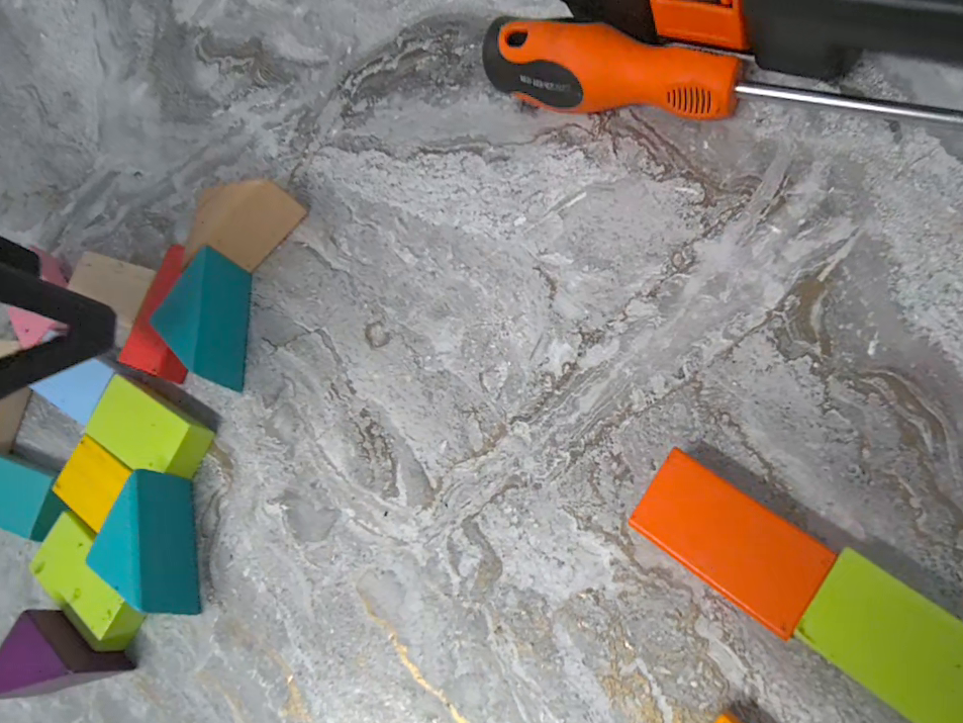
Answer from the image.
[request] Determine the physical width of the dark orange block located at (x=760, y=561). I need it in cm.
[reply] 2.9 centimetres.
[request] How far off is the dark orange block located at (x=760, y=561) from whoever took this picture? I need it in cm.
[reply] 21.0 centimetres.
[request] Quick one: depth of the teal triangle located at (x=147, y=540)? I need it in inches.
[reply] 11.0 inches.
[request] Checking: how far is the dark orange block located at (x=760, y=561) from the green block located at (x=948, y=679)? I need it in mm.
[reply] 57 millimetres.
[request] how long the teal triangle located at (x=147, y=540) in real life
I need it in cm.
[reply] 5.5 centimetres.
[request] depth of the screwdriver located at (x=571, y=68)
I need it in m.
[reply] 0.270 metres.
